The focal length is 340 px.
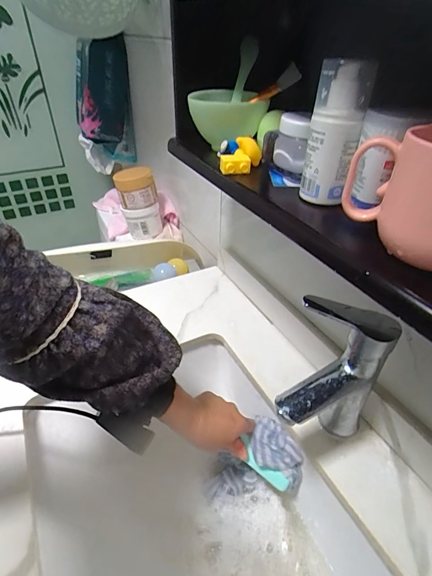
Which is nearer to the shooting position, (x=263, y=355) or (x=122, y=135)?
(x=263, y=355)

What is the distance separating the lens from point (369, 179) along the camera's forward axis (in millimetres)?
285

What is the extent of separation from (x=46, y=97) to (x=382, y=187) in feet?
3.950

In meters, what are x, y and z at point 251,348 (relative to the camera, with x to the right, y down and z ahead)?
(0.058, 0.097, 0.559)

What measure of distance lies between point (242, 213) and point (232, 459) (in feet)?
1.417

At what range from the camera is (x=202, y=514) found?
0.475 metres

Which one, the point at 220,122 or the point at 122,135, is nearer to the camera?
the point at 220,122

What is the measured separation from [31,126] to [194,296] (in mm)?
940

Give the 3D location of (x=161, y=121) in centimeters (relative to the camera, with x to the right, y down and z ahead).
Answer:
(-15.7, -48.0, 99.4)

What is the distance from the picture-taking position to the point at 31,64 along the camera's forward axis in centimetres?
103.3

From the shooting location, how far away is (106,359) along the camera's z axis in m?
0.349

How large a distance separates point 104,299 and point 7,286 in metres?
0.101

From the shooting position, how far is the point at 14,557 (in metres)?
0.337

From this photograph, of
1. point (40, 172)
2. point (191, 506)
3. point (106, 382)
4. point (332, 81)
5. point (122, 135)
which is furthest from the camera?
point (40, 172)

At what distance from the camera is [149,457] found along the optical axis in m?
0.527

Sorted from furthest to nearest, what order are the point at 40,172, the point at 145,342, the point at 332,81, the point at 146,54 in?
the point at 40,172 > the point at 146,54 > the point at 145,342 > the point at 332,81

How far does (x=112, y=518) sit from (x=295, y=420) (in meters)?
0.293

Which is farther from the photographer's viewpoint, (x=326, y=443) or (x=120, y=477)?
(x=120, y=477)

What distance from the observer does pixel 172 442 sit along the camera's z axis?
0.547 meters

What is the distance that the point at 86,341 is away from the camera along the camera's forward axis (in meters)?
0.318

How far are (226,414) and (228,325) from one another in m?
0.168

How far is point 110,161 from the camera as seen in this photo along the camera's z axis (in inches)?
44.07

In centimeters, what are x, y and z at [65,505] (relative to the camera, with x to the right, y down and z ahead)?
(-19.2, 27.6, 43.8)
